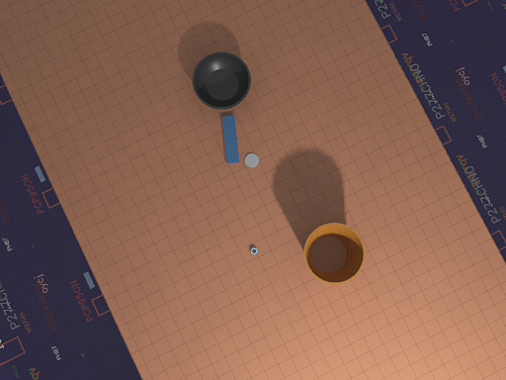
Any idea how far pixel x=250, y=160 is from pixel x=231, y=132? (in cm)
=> 5.4cm
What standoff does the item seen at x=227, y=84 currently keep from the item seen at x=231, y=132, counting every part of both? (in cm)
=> 1.5cm
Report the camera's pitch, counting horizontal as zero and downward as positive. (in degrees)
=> 84°
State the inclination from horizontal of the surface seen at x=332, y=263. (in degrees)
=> 0°
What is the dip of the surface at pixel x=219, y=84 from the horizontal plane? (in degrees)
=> 0°
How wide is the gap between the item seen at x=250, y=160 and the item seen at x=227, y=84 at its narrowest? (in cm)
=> 7.8cm
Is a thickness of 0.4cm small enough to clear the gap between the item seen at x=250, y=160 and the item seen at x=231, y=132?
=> yes
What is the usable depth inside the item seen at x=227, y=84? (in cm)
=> 2.4cm
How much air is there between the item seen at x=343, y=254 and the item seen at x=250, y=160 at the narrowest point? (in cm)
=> 14.6cm
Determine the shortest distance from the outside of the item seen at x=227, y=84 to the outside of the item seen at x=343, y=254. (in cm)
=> 23.2cm
